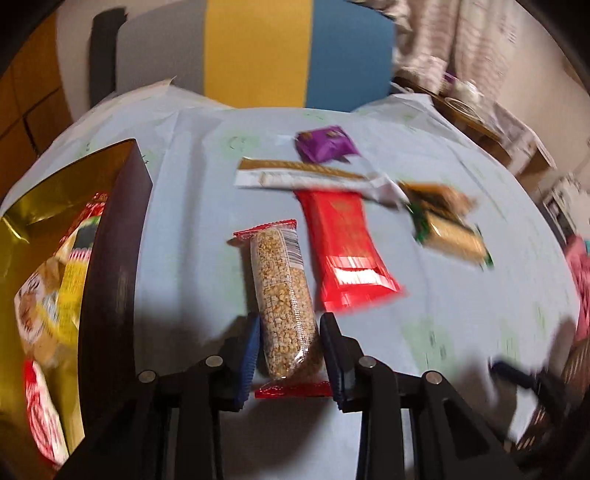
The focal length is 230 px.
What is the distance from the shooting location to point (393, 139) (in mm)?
306

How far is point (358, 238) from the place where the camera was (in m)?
0.16

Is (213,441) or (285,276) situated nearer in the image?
(213,441)

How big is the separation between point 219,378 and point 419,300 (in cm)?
15.3

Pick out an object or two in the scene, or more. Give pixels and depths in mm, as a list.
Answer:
- purple pack [325,144]: 218 mm
- red pack [343,244]: 156 mm
- cracker pack [450,229]: 185 mm

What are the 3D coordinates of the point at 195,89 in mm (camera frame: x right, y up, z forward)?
(-346, 612, 605)

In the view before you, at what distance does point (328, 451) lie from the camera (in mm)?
93

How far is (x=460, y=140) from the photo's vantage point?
457 millimetres

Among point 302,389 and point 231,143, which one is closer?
point 302,389

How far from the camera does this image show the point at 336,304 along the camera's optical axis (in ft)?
0.45

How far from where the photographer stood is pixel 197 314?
0.427 ft

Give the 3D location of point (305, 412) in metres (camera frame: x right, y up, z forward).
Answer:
(0.009, -0.087, 0.106)

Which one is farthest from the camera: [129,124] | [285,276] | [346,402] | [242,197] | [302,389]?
[129,124]

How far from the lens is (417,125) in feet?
1.86

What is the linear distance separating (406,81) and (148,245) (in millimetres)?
1247

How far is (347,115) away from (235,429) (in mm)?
438

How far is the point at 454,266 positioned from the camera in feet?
0.59

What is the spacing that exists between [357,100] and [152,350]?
997 millimetres
